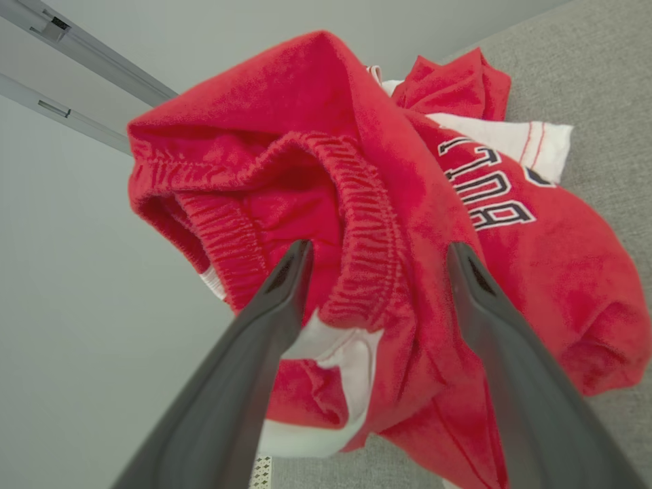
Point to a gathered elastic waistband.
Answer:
[366,225]

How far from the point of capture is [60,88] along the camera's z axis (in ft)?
1.608

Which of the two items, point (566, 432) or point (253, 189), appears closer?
point (566, 432)

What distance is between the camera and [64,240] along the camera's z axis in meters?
0.449

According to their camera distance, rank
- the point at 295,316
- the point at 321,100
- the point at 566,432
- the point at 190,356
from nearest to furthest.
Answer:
the point at 566,432
the point at 295,316
the point at 321,100
the point at 190,356

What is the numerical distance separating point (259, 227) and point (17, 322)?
42.3 cm

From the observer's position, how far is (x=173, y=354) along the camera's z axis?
21.02 inches

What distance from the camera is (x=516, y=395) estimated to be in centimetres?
6.0

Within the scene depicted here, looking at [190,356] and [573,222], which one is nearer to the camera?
[573,222]

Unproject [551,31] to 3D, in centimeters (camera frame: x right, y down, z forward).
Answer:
(14.2, -13.5, 18.6)

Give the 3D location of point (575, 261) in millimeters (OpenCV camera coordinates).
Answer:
(80, 6, 97)

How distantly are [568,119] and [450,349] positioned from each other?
0.144 meters

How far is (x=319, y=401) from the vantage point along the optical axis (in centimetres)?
10.5

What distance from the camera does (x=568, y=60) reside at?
0.170 metres

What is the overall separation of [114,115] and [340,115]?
569 mm

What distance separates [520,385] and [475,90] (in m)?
0.150

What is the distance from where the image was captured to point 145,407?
48.5cm

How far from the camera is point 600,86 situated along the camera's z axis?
0.501 ft
